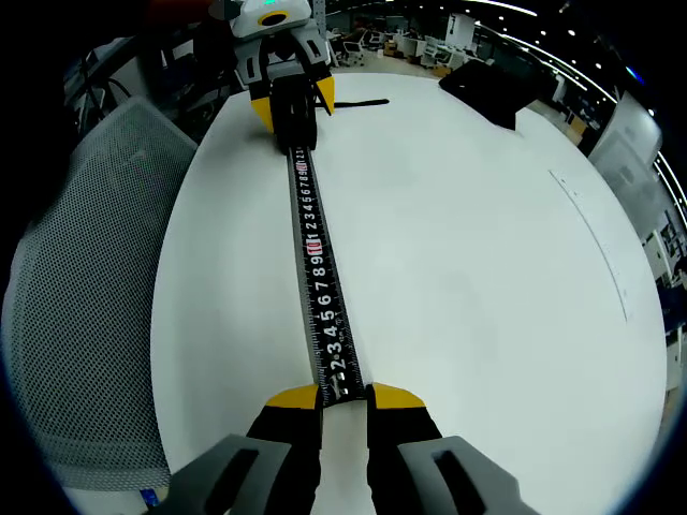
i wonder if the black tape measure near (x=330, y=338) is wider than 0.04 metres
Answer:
no
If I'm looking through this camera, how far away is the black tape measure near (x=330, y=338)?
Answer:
12.5 centimetres
